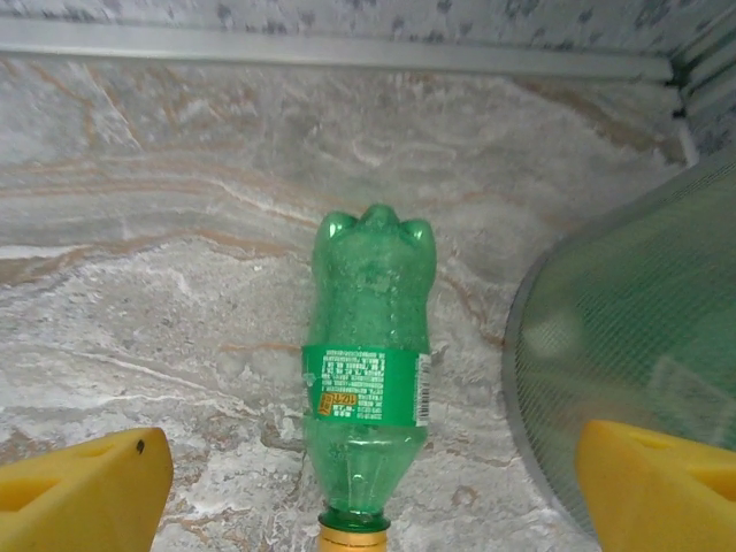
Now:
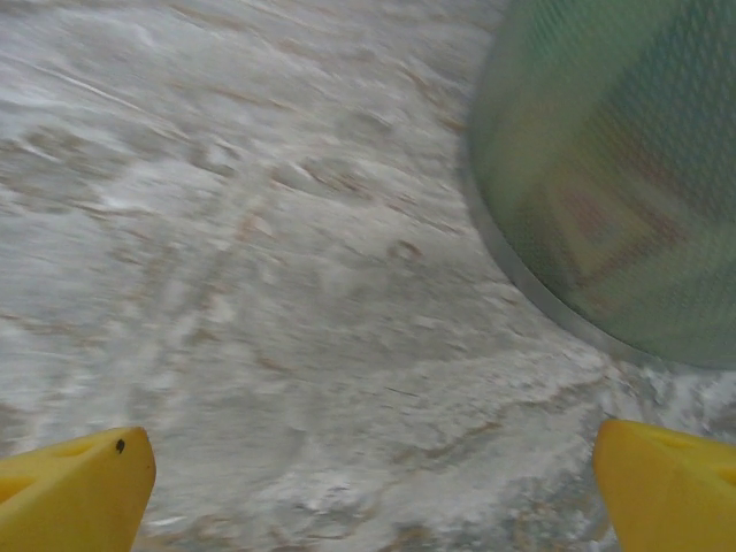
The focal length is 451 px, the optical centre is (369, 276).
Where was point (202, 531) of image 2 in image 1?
out of view
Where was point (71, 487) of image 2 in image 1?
on the gripper
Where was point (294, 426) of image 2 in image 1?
out of view
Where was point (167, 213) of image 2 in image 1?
[257, 509]
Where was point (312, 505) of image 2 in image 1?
out of view
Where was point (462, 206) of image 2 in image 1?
[508, 434]
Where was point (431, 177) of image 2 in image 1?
[481, 408]
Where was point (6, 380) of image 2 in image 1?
out of view
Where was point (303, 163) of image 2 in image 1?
hidden
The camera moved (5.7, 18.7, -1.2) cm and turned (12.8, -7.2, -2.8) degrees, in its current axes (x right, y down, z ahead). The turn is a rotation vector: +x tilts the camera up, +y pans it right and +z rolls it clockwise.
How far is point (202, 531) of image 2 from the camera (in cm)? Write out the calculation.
Match in image 1: out of view, so can't triangulate
Depth ~ 15.7 cm
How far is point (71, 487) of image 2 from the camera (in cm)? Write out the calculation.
Match in image 1: it moves with the camera, so can't triangulate
Depth ~ 7.0 cm
